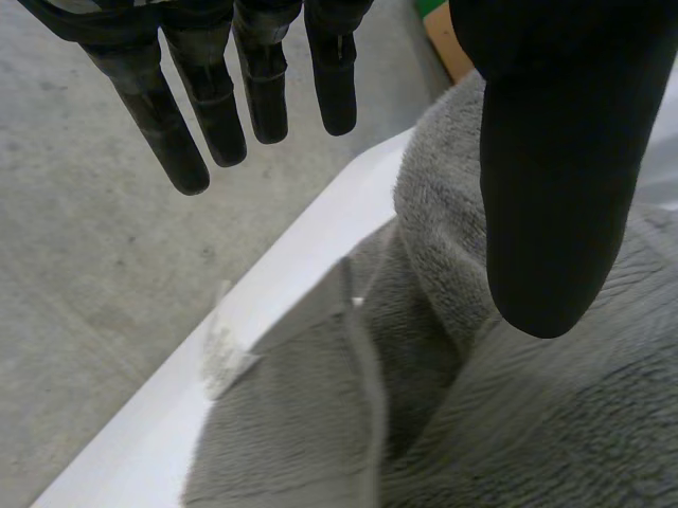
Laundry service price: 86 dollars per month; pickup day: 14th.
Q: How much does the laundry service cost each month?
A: 86 dollars
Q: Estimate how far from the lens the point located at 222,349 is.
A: 537 mm
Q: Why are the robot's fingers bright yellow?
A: They aren't yellow; the robot's fingers are black.
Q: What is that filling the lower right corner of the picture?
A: It's a soft, fuzzy grey cloth that looks like a towel.
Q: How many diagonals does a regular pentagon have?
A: A regular pentagon has five diagonals.
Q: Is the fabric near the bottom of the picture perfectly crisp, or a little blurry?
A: A little blurry
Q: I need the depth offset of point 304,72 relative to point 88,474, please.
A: 429 mm
